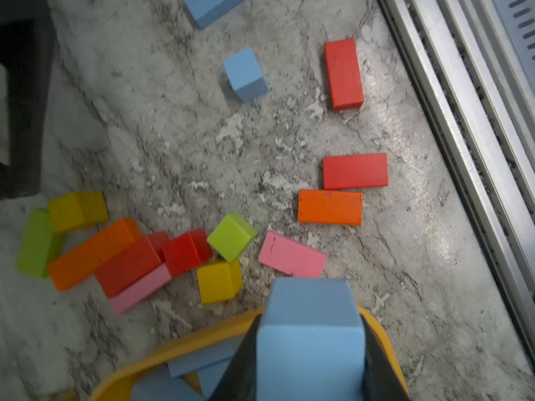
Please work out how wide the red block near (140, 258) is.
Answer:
27 mm
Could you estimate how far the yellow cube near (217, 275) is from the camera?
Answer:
220 mm
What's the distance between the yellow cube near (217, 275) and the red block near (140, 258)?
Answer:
70 mm
